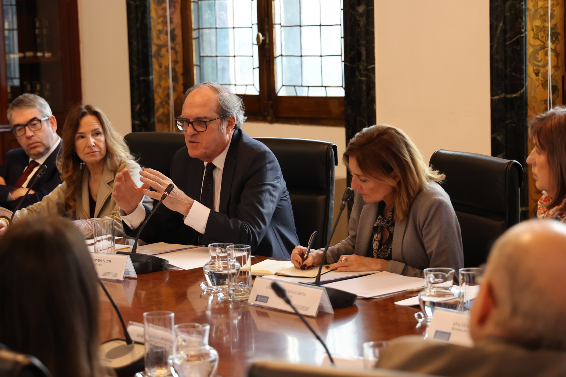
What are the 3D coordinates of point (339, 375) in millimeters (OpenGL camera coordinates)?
(56, -185, -780)

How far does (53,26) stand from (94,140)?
2.77 m

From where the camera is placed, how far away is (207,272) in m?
2.12

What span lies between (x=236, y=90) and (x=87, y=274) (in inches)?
165

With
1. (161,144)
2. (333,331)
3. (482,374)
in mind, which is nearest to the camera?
(482,374)

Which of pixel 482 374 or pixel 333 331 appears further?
pixel 333 331

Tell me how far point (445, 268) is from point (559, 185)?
0.59 m

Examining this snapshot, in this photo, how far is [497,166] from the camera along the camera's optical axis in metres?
2.50

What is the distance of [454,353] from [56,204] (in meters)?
2.76

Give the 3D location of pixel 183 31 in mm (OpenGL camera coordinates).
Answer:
(-688, 1089, -5354)

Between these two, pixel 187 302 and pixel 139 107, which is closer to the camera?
pixel 187 302

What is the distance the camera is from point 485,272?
3.21ft

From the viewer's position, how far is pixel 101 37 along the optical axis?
18.3ft

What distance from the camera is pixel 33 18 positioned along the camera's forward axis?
18.5 ft

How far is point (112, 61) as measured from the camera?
18.1 feet

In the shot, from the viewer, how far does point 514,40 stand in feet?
12.0

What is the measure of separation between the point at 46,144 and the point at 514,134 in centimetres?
228

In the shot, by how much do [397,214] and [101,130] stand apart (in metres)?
1.44

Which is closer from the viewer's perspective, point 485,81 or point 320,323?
point 320,323

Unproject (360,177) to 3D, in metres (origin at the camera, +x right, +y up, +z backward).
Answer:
(0.25, 0.04, -2.51)

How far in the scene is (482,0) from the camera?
3.75 metres

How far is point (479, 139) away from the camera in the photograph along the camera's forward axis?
12.7 ft

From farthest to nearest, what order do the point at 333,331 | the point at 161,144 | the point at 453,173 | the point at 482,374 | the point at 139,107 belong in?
the point at 139,107 → the point at 161,144 → the point at 453,173 → the point at 333,331 → the point at 482,374
